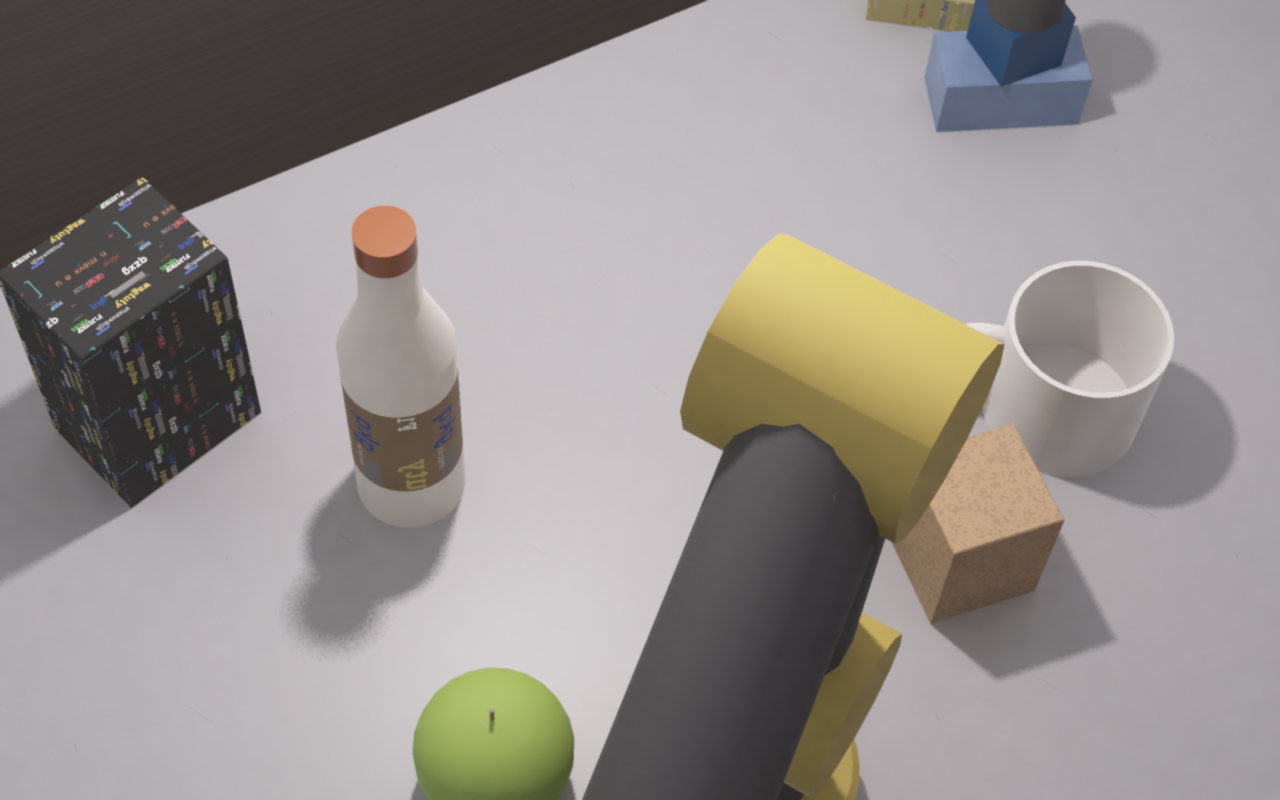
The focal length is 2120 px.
Next: the bottle at pixel (400, 379) or the mug at pixel (1083, 351), which is closer to the camera? Use a full sentence. Answer: In the comparison between the bottle at pixel (400, 379) and the mug at pixel (1083, 351), the closer to the camera is the bottle.
Estimate the real-world distance between the block at pixel (1008, 105) and the spot at (723, 73). Use a full sentence. Answer: distance from the block at pixel (1008, 105) to the spot at (723, 73) is roughly 0.6 ft
Is the camera more than 2 ft away from the spot at (1126, 694)? Answer: yes
Check if the block at pixel (1008, 105) is closer to camera than the box at pixel (982, 529). Answer: no
the depth at the spot at (660, 257)? Use a full sentence. Answer: From the lens, the spot at (660, 257) is about 4.2 ft away.
In this image, is the spot at (881, 13) over 2 ft away from the camera? Answer: yes
Tell me how far into the scene the spot at (975, 512) sits, measured from the camera. Use a full sentence. Answer: As far as I can tell, the spot at (975, 512) is 3.6 ft from the camera.
Based on this photo, what's the distance between the bottle at pixel (400, 379) and the mug at pixel (1083, 351)? Use a full sentence. Answer: From the bottle at pixel (400, 379) to the mug at pixel (1083, 351) it is 1.4 ft.
